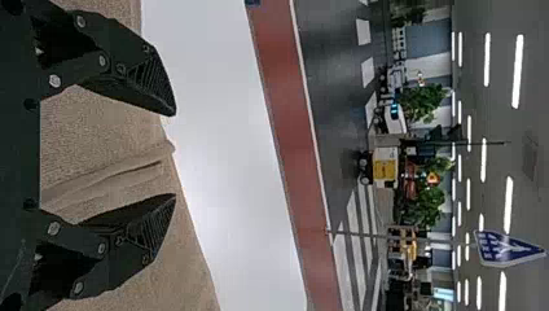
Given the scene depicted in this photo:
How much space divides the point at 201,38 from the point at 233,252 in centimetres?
31.7

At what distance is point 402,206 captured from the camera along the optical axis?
9815 mm

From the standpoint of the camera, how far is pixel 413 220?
31.034 ft

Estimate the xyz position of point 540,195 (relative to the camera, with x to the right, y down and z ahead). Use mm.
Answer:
(3973, 609, 4152)

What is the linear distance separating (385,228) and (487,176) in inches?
112.87

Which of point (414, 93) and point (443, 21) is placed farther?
point (443, 21)

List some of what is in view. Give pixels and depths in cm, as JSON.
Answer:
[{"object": "towel", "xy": [96, 139], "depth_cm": 25.6}]

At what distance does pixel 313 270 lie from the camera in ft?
11.508

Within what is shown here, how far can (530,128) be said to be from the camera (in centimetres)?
444.4

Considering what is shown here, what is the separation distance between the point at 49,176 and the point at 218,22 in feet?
0.989

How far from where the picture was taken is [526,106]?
15.008ft

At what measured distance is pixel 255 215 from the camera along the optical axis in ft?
1.612

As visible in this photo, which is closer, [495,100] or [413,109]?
[495,100]

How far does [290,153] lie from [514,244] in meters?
2.239

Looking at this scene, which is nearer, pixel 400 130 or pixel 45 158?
pixel 45 158

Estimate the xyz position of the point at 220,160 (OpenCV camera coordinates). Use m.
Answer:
(-0.079, 0.008, 0.414)

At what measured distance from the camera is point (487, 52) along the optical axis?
6637 millimetres

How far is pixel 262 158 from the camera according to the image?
515 millimetres
